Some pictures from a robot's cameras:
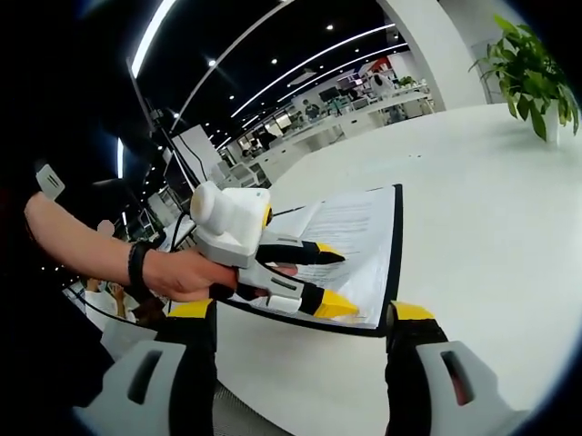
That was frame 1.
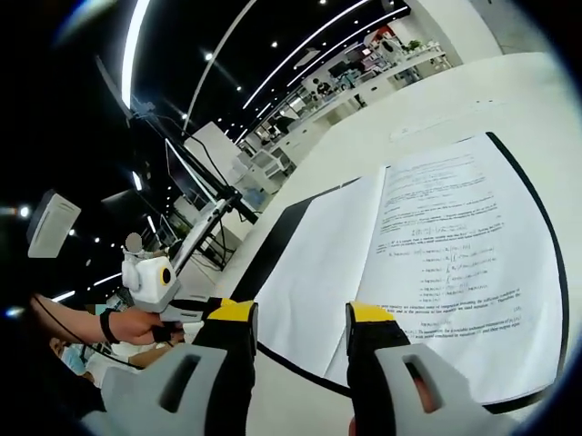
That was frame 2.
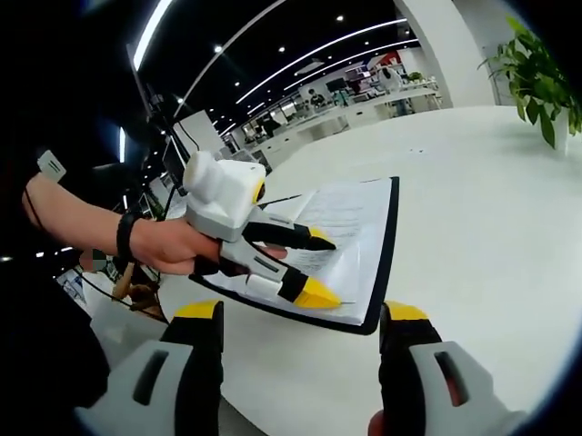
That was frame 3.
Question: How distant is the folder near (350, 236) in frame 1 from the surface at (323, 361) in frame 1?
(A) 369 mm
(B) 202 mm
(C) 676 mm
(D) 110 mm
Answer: B

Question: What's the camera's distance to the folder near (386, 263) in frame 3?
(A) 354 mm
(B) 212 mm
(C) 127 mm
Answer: B

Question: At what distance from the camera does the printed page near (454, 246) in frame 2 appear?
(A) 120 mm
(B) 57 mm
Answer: A

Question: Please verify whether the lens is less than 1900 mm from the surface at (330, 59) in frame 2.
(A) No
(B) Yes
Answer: A

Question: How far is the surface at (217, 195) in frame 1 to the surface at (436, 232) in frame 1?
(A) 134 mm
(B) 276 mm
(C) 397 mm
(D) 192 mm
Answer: B

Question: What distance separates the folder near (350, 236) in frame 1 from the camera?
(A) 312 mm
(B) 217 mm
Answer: A

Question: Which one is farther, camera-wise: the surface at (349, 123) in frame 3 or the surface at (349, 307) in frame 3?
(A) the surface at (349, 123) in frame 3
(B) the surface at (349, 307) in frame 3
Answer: A

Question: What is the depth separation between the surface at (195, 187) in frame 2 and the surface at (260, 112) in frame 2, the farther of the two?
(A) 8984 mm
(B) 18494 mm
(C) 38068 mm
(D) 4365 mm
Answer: D

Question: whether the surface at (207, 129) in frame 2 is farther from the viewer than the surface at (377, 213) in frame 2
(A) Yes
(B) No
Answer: A

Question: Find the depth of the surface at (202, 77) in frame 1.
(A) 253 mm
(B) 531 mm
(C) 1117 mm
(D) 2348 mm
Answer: D

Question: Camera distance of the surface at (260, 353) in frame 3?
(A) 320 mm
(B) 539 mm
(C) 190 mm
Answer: C

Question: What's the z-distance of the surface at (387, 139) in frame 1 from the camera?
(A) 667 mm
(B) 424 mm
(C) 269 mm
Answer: A

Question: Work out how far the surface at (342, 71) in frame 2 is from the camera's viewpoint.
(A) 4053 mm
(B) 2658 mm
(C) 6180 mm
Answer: A

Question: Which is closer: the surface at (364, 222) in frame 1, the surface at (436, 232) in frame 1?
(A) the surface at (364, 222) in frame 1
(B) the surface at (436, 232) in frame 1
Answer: B

